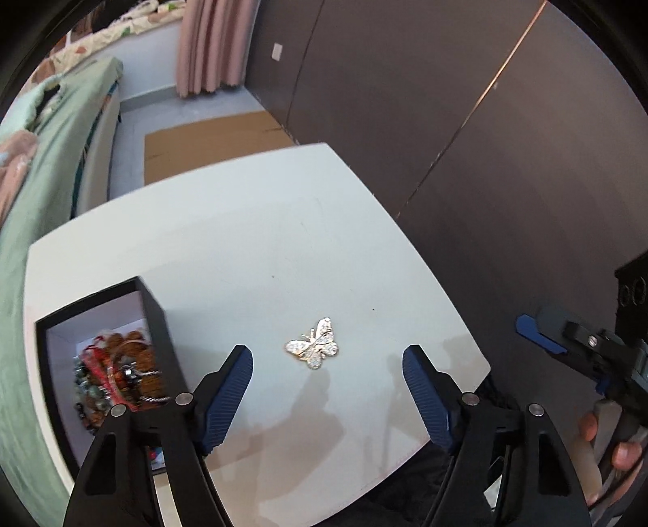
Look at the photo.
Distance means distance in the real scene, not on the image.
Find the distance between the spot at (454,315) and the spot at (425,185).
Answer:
47.0 centimetres
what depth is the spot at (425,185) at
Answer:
58.9 centimetres
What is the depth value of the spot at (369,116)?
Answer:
63.5 centimetres
